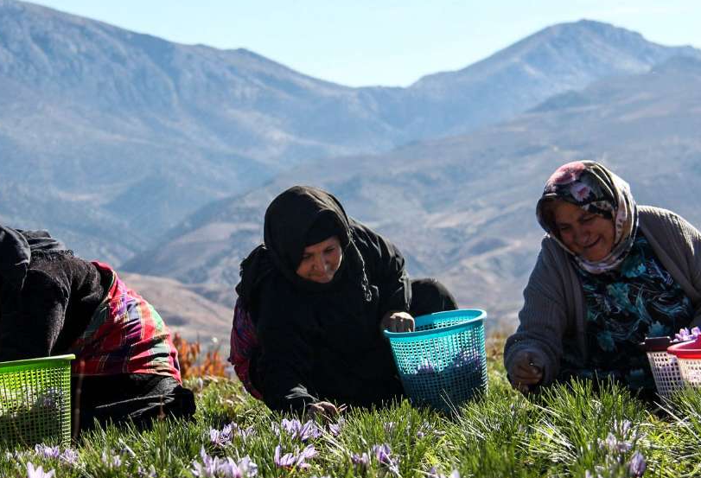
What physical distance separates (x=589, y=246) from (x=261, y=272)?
68.0 inches

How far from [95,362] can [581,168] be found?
258 centimetres

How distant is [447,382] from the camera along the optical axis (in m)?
4.75

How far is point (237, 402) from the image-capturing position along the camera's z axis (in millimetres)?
6369

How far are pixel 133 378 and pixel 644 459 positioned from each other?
122 inches

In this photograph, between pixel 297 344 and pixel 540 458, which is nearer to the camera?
pixel 540 458

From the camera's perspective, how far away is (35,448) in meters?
3.66

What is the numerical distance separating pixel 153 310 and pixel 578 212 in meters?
2.36

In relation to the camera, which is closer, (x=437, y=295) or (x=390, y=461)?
(x=390, y=461)

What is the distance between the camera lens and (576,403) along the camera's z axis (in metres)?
3.09

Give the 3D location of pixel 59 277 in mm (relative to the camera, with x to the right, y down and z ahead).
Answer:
(-1357, 183, 4509)

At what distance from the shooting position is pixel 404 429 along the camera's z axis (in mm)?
3084

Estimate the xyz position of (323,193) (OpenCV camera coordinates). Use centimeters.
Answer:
(-14, -24, 506)

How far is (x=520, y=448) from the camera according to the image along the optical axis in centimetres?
287

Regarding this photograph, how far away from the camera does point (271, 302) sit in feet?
16.7

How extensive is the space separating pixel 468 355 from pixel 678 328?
3.38 ft

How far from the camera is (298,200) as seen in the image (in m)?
4.84

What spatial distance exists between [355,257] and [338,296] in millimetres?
232

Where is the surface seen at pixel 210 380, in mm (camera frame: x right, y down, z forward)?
(-1285, 1301, 8813)

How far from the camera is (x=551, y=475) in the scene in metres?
2.51

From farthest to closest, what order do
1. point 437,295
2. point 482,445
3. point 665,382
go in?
point 437,295
point 665,382
point 482,445

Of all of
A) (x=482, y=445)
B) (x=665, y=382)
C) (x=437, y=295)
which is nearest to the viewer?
(x=482, y=445)

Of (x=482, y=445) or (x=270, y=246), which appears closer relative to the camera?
(x=482, y=445)
